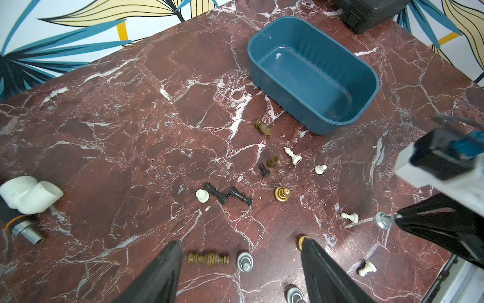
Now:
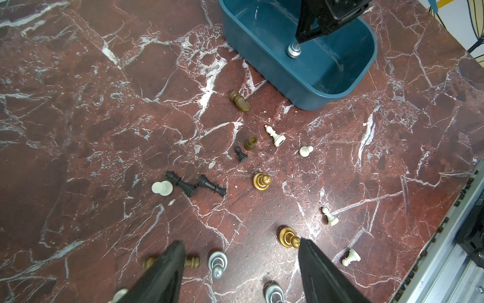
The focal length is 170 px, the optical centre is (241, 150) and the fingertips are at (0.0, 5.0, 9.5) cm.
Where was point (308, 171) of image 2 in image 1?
[323, 186]
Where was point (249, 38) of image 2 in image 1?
[269, 78]
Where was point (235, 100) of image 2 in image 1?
[259, 126]
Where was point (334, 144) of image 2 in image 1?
[347, 163]
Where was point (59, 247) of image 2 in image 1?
[123, 239]
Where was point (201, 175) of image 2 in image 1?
[231, 187]
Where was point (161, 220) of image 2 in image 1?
[199, 223]
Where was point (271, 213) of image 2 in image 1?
[291, 223]
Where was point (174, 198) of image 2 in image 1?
[209, 205]
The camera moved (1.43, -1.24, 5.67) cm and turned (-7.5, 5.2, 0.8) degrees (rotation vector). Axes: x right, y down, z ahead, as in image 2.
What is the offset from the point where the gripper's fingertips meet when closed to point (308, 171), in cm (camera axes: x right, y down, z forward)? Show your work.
Match in image 1: (323, 186)
Lens distortion: small
Without the rotation = (323, 186) rotated by (7.5, -5.2, -0.8) degrees = (304, 161)
Shift in y = 161 − 171 = -10 px
Pixels from centre = 161 − 150 = 11 px
Depth = (focal length × move down − pixels from centre × move ahead) ÷ shift = (170 × (-1.24) − 11 × 5.67) ÷ (-10) = (-210.8 − 62.37) ÷ (-10) = -273.17 ÷ (-10) = 27.3 cm
Right of the camera ≈ 10.8 cm
Down from the camera ≈ 3.1 cm
From the fingertips = (right, down, depth) − fingertips = (10.8, 3.1, 27.3) − (0.0, 5.0, 9.5) = (10.8, -1.9, 17.8) cm
Would closing now pinch that exact spot? no
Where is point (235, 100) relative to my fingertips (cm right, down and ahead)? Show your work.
Match in image 1: (259, 126)
Lens distortion: small
Without the rotation = (259, 126) rotated by (7.5, -5.2, -0.8) degrees = (243, 103)
Shift in x = 243 − 235 = 8 px, too small to triangulate
Depth ≈ 27.2 cm
Right of the camera ≈ -1.0 cm
Down from the camera ≈ -7.5 cm
From the fingertips = (right, down, depth) − fingertips = (-1.0, -7.5, 27.2) − (0.0, 5.0, 9.5) = (-1.0, -12.5, 17.7) cm
Would closing now pinch that exact spot? no
